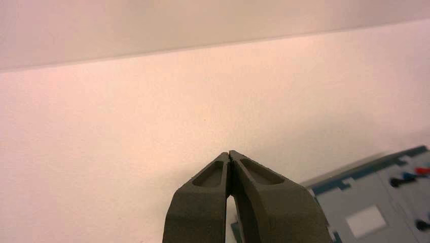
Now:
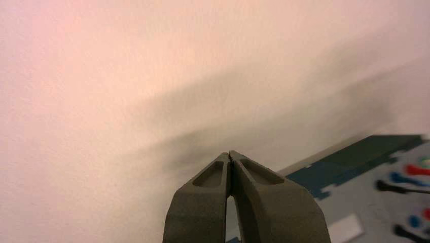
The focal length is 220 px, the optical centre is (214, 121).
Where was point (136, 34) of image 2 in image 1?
[220, 102]
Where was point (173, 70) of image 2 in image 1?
[245, 130]
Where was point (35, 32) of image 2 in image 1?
[153, 94]
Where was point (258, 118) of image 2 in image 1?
[311, 175]
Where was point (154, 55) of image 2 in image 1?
[231, 118]
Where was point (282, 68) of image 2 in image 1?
[329, 137]
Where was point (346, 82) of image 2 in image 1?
[386, 155]
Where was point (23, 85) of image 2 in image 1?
[138, 128]
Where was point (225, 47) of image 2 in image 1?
[285, 118]
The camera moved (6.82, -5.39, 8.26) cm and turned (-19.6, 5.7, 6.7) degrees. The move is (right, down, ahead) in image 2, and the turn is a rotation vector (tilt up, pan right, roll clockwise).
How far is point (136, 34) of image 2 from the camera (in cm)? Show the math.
Same point in image 1: (220, 102)
Lens distortion: small
Without the rotation = (220, 102) rotated by (19.6, -5.7, -6.7) degrees = (190, 21)
Shift in x = 190 - 136 = 54 px
Pixels from centre = 190 - 214 = -24 px
Depth = (focal length * move right - pixels from centre * move ahead) / shift = (220 * 6.82 - (-24) * 8.26) / 54 = (1500.4 - (-198.24)) / 54 = 1698.64 / 54 = 31.5 cm
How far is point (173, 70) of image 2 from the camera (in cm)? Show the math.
Same point in image 1: (245, 130)
Lens distortion: small
Without the rotation = (245, 130) rotated by (19.6, -5.7, -6.7) degrees = (220, 50)
Shift in x = 220 - 173 = 47 px
Pixels from centre = 220 - 214 = 6 px
Depth = (focal length * move right - pixels from centre * move ahead) / shift = (220 * 6.82 - 6 * 8.26) / 47 = (1500.4 - 49.56) / 47 = 1450.84 / 47 = 30.9 cm
